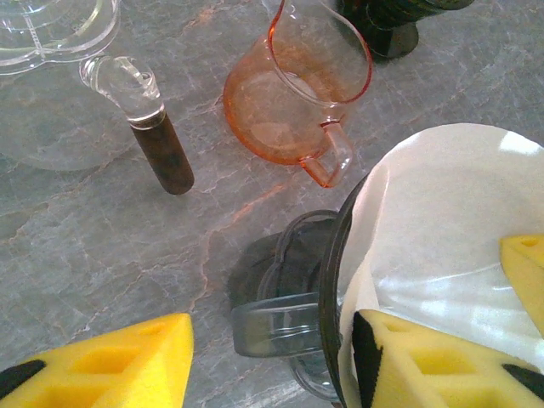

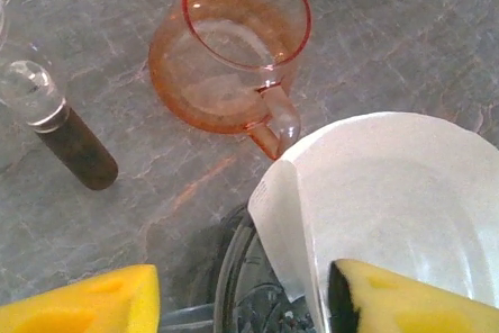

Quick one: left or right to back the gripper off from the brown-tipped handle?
Right.
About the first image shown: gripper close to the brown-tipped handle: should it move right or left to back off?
Right.
